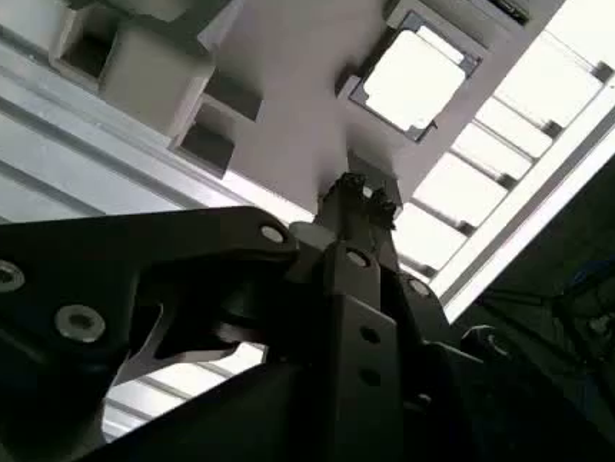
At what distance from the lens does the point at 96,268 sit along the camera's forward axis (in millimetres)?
87

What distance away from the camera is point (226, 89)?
312 mm

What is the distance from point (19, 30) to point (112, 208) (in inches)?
4.50

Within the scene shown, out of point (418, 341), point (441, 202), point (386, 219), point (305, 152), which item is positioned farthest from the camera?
point (441, 202)

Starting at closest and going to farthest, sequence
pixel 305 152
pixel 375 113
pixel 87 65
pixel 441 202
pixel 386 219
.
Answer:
pixel 386 219, pixel 87 65, pixel 375 113, pixel 305 152, pixel 441 202

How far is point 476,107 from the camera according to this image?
32.5cm

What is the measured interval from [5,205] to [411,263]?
271 millimetres

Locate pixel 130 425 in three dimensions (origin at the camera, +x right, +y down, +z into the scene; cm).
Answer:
(-14.8, 16.3, 46.9)

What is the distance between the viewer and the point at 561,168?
349 millimetres

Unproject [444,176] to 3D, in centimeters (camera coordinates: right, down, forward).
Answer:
(8.5, -3.3, 35.4)

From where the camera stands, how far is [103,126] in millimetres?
342

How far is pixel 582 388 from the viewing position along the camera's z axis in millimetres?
1138

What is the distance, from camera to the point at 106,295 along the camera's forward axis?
0.272 feet

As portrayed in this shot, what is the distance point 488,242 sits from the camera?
1.232ft

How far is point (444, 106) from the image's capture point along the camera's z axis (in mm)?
323

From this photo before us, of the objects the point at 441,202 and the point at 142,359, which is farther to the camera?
the point at 441,202

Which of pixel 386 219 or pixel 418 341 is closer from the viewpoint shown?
pixel 418 341

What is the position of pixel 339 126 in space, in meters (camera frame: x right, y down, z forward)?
(0.019, -0.060, 0.332)

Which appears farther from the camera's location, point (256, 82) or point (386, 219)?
point (256, 82)

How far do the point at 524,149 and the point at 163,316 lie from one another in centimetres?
29.3

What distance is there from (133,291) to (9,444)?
2.7 centimetres

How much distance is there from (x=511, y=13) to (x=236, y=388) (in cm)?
26.1

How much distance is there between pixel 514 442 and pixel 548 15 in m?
0.28
